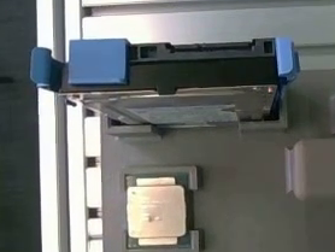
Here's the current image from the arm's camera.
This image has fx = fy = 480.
- i need the depth for the hard drive at (169,89)
Reply in plain English.
- Looks like 21.8 centimetres.
- Looking at this photo, what's the depth of the bare processor at (154,214)? Reply in plain English.
- About 34.9 centimetres from the camera.
- Is the grey holder at (249,241) out past 80 centimetres from the camera? (Y/N)
- N
